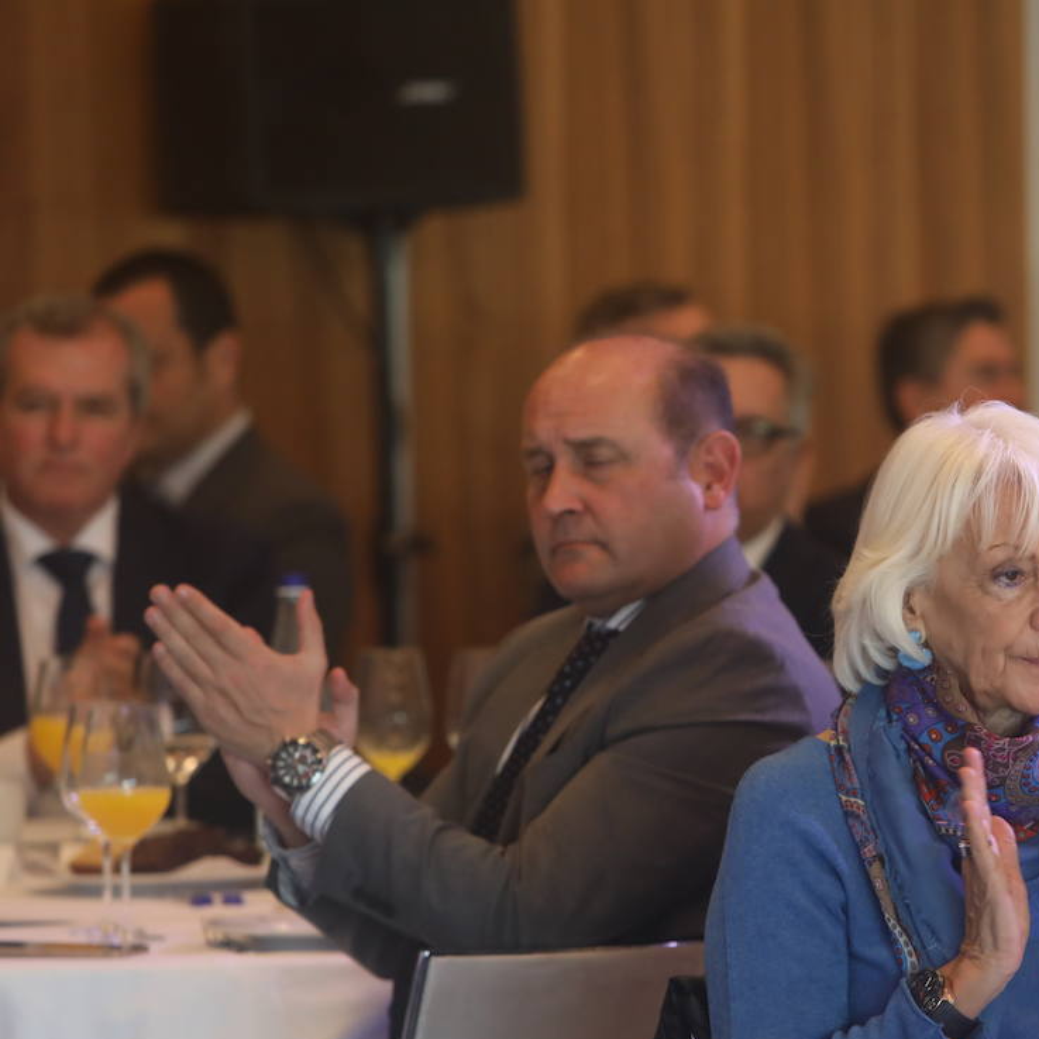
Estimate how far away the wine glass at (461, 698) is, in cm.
892.2
